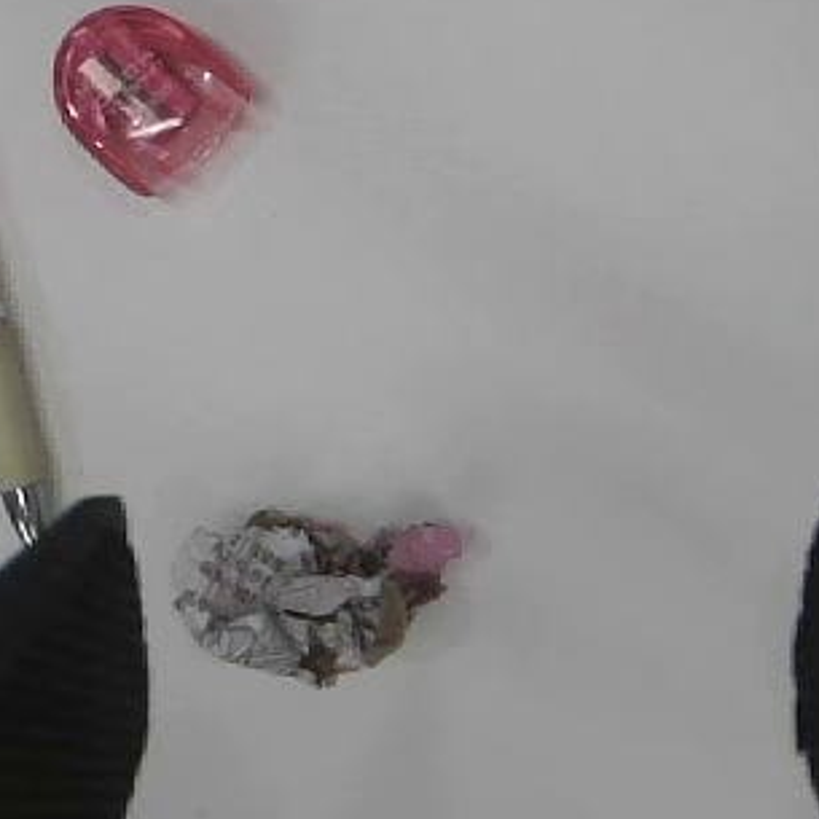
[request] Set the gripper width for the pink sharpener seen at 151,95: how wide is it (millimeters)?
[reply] Roughly 42 mm.
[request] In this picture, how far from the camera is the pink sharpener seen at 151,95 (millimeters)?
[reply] 305 mm, roughly.
